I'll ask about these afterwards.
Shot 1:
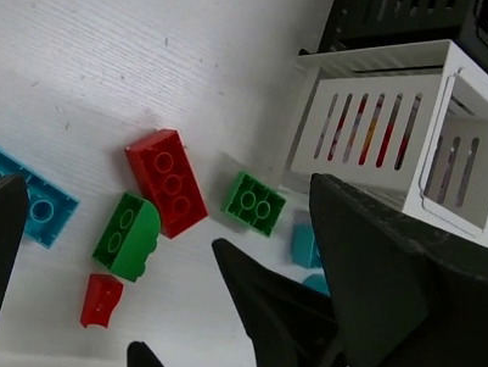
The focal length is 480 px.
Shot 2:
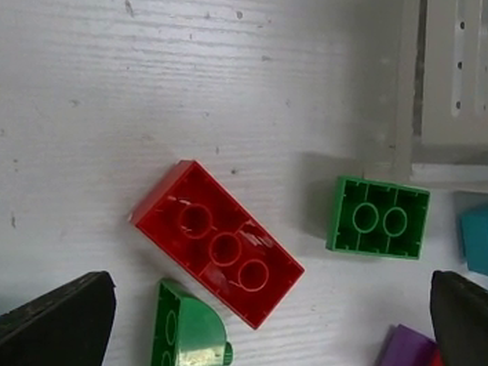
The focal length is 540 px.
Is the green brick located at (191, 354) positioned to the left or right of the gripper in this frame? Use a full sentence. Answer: To grasp the green brick located at (191, 354), the jaws have to slide left.
